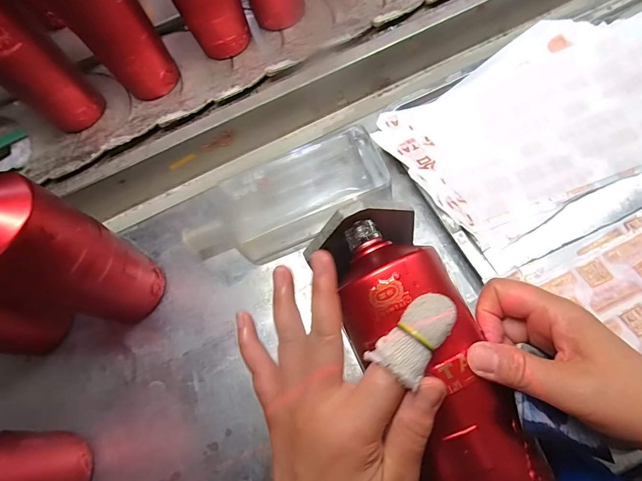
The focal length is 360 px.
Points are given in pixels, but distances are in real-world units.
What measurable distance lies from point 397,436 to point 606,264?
27.4cm

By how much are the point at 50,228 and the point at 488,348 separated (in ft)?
1.03

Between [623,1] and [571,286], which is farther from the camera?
[623,1]

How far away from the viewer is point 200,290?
0.41 metres

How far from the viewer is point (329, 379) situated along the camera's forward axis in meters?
0.20

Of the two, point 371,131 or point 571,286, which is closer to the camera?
point 571,286

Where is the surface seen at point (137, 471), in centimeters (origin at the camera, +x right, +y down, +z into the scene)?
(-17.1, 21.4, 34.1)

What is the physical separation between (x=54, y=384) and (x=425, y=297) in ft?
1.35

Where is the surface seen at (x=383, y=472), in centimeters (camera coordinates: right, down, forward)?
(3.3, 12.1, 19.0)

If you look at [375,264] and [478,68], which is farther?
[478,68]

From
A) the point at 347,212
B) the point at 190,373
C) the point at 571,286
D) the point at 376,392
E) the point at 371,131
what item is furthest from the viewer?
the point at 371,131

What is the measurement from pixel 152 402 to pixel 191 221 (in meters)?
0.20

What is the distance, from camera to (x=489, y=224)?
1.200 ft

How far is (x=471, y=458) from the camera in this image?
0.694ft

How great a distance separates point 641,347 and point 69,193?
0.60m

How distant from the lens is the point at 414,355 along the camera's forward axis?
193mm

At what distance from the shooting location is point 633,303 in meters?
0.31

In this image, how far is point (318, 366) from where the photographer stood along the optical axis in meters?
0.21

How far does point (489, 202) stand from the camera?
1.230ft

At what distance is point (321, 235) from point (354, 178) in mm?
115

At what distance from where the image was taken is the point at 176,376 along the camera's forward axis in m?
0.37

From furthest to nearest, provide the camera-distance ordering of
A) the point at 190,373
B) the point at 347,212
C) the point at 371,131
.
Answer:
the point at 371,131, the point at 190,373, the point at 347,212

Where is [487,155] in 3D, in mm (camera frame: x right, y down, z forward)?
(183, -94, 395)
